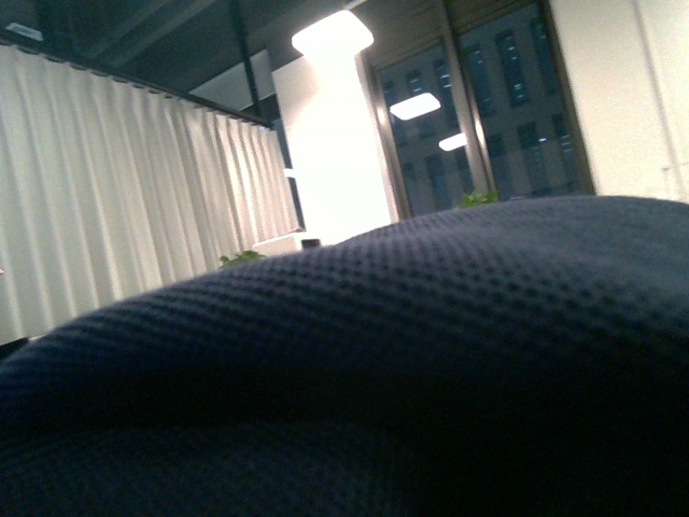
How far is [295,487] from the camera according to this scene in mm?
62

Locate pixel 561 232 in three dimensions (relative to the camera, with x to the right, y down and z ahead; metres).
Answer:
(0.038, -0.006, 0.075)

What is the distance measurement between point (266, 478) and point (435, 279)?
0.126 ft

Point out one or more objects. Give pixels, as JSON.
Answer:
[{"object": "white curtain", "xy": [129, 194]}]

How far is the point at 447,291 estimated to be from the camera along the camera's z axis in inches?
2.42

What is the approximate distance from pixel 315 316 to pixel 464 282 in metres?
0.022

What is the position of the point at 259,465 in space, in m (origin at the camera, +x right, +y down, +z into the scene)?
(-0.013, 0.030, 0.064)

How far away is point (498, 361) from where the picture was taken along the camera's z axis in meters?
0.059

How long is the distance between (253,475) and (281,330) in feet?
0.072

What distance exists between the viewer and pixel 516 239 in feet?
0.230

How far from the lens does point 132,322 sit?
0.070 metres

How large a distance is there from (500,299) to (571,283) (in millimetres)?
11

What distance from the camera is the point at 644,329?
2.21 inches

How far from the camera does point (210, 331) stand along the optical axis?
66 mm

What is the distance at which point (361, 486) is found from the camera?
0.204 ft
